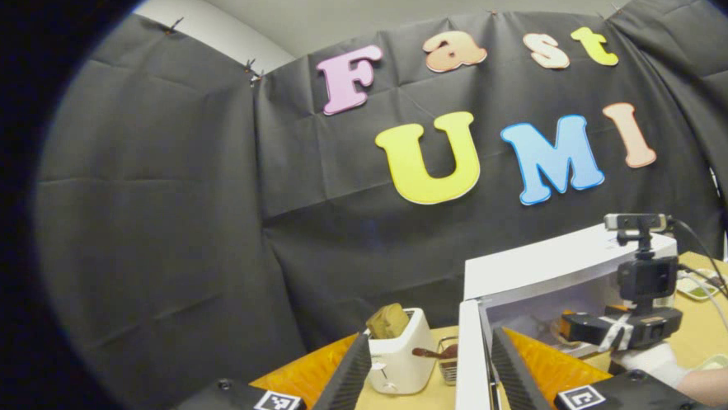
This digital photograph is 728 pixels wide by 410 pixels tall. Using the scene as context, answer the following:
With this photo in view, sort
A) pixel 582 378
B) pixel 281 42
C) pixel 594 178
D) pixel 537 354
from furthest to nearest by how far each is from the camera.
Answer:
pixel 281 42
pixel 594 178
pixel 537 354
pixel 582 378

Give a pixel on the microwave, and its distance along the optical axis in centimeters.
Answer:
(551, 266), 38.8 centimeters

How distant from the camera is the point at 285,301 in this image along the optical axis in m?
0.864

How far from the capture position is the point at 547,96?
74.0 cm

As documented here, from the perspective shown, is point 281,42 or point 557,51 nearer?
point 557,51

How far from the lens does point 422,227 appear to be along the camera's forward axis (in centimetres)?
82.2

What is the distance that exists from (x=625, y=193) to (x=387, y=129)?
0.941 metres

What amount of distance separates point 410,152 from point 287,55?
2413 millimetres

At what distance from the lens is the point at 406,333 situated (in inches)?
19.69

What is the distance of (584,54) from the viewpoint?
67.7cm

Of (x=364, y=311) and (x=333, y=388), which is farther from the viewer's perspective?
(x=364, y=311)

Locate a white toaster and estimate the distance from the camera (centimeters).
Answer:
(397, 357), 44.4 centimeters

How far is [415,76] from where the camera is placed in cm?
92.4

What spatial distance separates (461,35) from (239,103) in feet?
3.324

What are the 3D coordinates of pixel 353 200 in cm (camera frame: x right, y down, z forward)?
(-3.7, -1.9, 88.8)

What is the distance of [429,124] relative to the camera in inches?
34.57

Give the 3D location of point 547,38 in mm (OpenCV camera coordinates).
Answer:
(752, -902, 748)

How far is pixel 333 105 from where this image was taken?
3.288 ft

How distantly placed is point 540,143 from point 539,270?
23.16 inches
